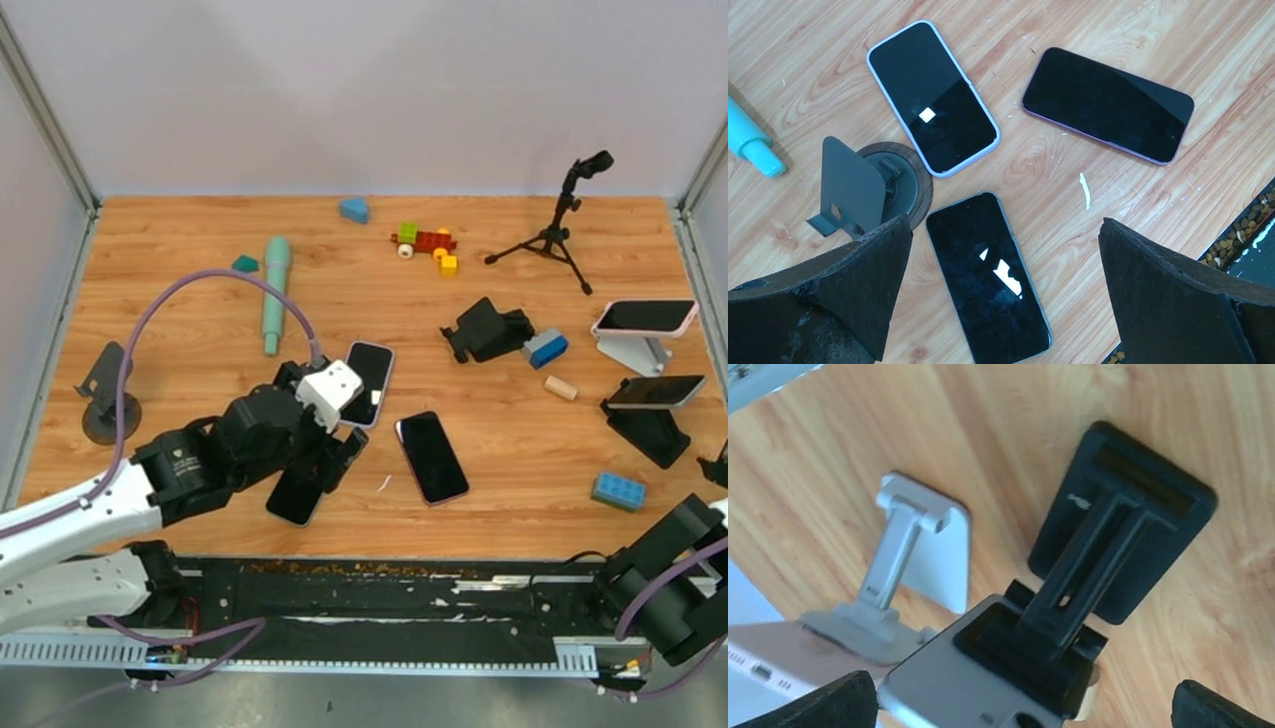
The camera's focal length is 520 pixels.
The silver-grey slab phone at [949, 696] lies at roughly 200 mm from the camera.
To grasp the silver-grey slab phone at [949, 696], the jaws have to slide left.
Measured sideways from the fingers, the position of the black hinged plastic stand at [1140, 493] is 48 mm to the right.
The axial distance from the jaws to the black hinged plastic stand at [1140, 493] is 102 mm.
